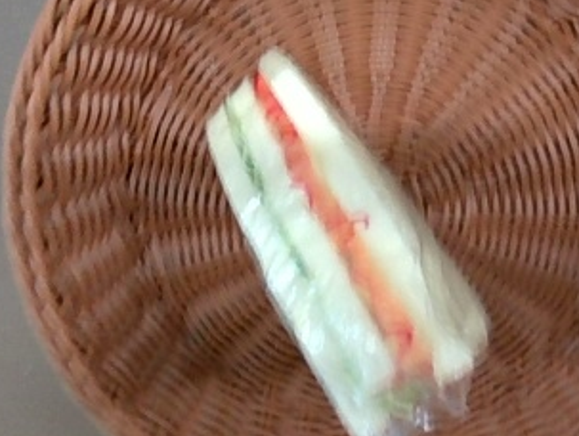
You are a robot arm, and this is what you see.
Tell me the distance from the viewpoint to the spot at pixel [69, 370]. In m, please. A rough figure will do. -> 0.32
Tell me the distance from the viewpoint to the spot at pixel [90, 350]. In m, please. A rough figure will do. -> 0.32
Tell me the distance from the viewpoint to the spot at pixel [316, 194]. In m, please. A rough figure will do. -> 0.26
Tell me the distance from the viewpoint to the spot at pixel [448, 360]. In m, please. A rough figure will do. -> 0.23
